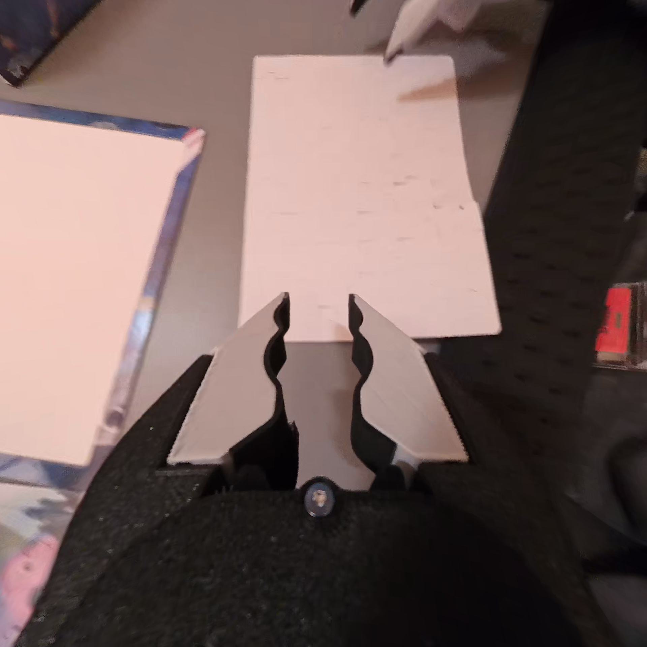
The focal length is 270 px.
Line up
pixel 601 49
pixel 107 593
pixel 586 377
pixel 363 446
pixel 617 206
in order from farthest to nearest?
pixel 601 49
pixel 617 206
pixel 586 377
pixel 363 446
pixel 107 593

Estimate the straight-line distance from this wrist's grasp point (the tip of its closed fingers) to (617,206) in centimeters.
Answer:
24.2

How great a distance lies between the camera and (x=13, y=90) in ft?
0.814

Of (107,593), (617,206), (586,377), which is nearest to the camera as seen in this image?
(107,593)

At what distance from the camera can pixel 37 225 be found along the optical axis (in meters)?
0.225

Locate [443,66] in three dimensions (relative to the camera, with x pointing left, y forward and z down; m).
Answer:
(-0.113, 0.254, -0.240)

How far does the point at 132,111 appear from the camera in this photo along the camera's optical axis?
24.4 centimetres

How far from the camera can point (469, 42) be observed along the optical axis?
10.17 inches

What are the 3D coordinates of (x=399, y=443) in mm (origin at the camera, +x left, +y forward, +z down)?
(-18, 65, 29)

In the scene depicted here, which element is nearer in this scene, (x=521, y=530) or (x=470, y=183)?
(x=521, y=530)

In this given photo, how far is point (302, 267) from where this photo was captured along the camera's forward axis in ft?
0.719

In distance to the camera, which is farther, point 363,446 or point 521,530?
point 363,446

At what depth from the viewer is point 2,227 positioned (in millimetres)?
224

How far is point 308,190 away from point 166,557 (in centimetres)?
24.1

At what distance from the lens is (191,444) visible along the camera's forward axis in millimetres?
65

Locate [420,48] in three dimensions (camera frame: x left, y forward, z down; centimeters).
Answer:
(-9.2, 25.7, -26.1)

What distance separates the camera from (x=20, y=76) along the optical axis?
0.246 meters

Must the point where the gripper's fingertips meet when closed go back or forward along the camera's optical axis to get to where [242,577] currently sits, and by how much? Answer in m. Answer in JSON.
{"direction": "back", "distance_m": 0.111}

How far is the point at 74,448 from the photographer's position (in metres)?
0.194

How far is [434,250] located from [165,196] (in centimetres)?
23.0

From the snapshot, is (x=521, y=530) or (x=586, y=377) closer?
(x=521, y=530)

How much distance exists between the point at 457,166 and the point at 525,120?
69 millimetres

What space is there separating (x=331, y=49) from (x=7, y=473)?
1.431 ft

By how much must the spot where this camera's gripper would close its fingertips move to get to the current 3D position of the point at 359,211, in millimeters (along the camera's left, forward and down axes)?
(-30, 76, -80)

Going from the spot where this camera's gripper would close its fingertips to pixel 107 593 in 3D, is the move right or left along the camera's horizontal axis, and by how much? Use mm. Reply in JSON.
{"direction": "left", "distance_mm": 32}

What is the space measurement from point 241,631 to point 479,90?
14.43 inches

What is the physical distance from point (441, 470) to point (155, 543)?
5.7cm
